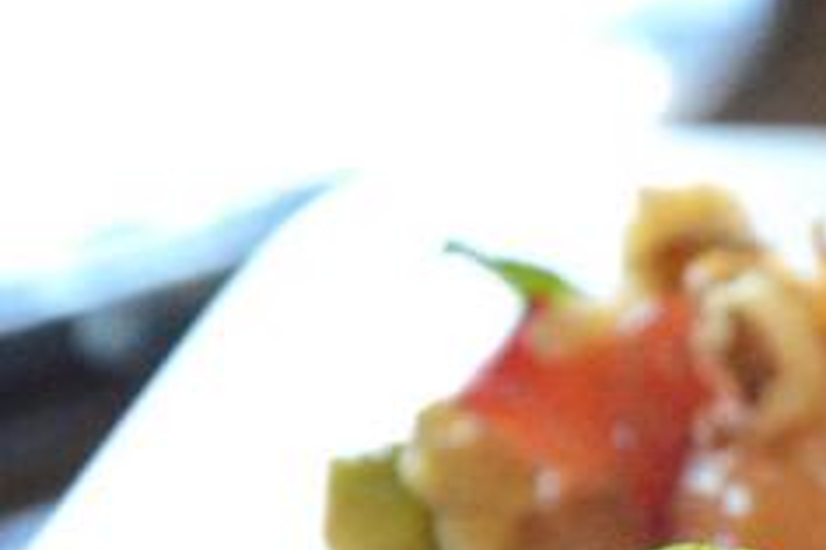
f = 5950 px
measured depth of the diced vegetable salad at 712,453 - 21 in
measured depth of the chopped strawberry piece at 600,401 - 21 in
measured depth of point 439,12 - 31 in
